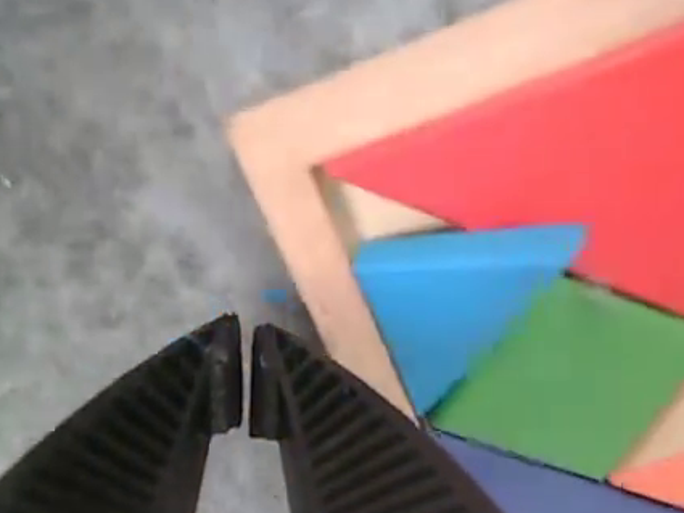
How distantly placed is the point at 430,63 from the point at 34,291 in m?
0.078

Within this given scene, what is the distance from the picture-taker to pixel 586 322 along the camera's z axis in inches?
4.76

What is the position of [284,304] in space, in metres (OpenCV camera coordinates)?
(-0.010, 0.009, 0.129)

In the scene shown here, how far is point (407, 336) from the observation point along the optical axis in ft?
0.396

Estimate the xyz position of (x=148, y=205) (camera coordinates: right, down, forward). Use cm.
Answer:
(-3.2, -0.9, 11.9)

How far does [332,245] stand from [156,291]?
0.111ft

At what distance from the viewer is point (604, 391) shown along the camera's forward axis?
5.01 inches

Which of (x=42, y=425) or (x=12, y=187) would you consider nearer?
(x=12, y=187)

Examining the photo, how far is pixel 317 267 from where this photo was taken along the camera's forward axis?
0.116 metres

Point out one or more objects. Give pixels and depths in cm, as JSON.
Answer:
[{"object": "blue triangle", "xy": [464, 298], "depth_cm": 11.6}, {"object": "large red triangle", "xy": [609, 147], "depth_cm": 10.8}, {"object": "square wooden tray", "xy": [284, 184], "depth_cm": 10.9}, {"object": "green square", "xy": [576, 378], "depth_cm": 12.6}]

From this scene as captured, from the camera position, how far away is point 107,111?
0.364ft

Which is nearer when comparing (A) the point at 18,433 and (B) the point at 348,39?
(B) the point at 348,39

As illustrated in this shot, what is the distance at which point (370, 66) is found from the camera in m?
0.102

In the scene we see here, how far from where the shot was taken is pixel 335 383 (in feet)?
0.364

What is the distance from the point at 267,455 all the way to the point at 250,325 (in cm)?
3.0

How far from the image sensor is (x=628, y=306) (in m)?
0.120

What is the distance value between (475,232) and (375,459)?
3.9cm
